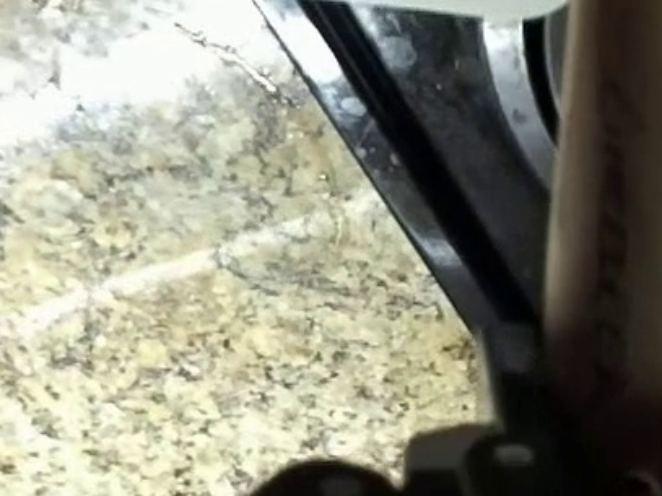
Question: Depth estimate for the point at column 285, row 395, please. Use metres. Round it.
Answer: 0.57

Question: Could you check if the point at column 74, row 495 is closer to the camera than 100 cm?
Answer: Yes

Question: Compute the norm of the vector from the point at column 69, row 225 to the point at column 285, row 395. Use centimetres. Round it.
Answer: 13

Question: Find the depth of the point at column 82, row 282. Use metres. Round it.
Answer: 0.55

